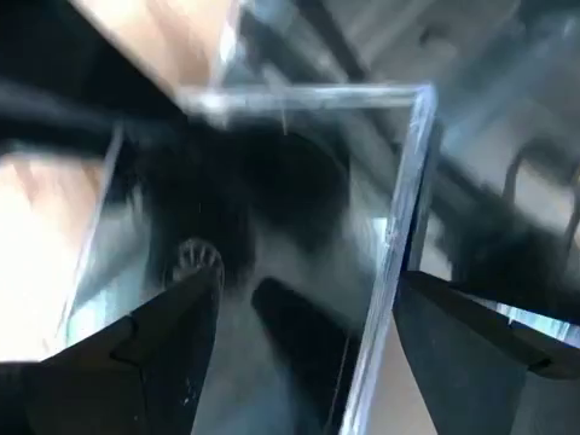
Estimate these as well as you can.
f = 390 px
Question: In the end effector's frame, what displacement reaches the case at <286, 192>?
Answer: Left by 7 mm, then up by 17 mm, then forward by 38 mm

